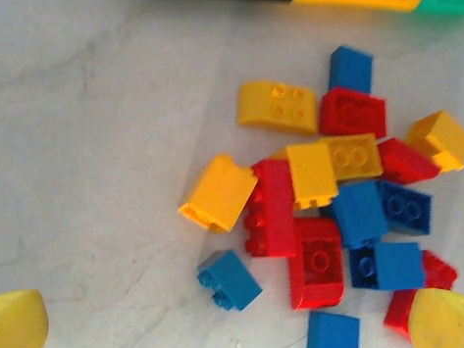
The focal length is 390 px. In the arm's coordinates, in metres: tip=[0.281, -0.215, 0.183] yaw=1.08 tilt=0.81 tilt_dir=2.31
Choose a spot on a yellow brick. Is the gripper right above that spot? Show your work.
Yellow brick: pixel (355, 159)
Where the gripper would land: (140, 293)
Error right in the picture ≈ 0.151 m
Error up in the picture ≈ 0.094 m
Picture right, in the arm's axes = (cos(yaw), sin(yaw)) = (cos(1.08), sin(1.08)) = (0.471, 0.882)
Picture up, in the arm's axes = (-sin(yaw), cos(yaw)) = (-0.882, 0.471)
Move = error right × picture right + error up × picture up = 0.151 × (0.471, 0.882) + 0.094 × (-0.882, 0.471) = (-0.012, 0.177) m
Goal = tip + move = (0.281, -0.215) + (-0.012, 0.177) = (0.269, -0.038) m
Length of the move = √((-0.012)² + 0.177²) = 0.177 m
Lined up (within 0.02 m)? 0.177 ≥ 0.02, so no
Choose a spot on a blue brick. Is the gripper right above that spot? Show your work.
Blue brick: pixel (223, 273)
Where the gripper would land: (140, 293)
Error right in the picture ≈ 0.044 m
Error up in the picture ≈ 0.012 m
Picture right, in the arm's axes = (cos(yaw), sin(yaw)) = (cos(1.08), sin(1.08)) = (0.471, 0.882)
Picture up, in the arm's axes = (-sin(yaw), cos(yaw)) = (-0.882, 0.471)
Move = error right × picture right + error up × picture up = 0.044 × (0.471, 0.882) + 0.012 × (-0.882, 0.471) = (0.010, 0.044) m
Goal = tip + move = (0.281, -0.215) + (0.010, 0.044) = (0.291, -0.171) m
Length of the move = √(0.010² + 0.044²) = 0.045 m
Lined up (within 0.02 m)? 0.045 ≥ 0.02, so no
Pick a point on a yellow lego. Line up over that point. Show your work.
Yellow lego: pixel (273, 105)
Where the gripper would land: (140, 293)
Error right in the picture ≈ 0.084 m
Error up in the picture ≈ 0.129 m
Picture right, in the arm's axes = (cos(yaw), sin(yaw)) = (cos(1.08), sin(1.08)) = (0.471, 0.882)
Picture up, in the arm's axes = (-sin(yaw), cos(yaw)) = (-0.882, 0.471)
Move = error right × picture right + error up × picture up = 0.084 × (0.471, 0.882) + 0.129 × (-0.882, 0.471) = (-0.074, 0.135) m
Goal = tip + move = (0.281, -0.215) + (-0.074, 0.135) = (0.207, -0.080) m
Length of the move = √((-0.074)² + 0.135²) = 0.154 m
Lined up already (within 0.02 m)? 0.154 ≥ 0.02, so no
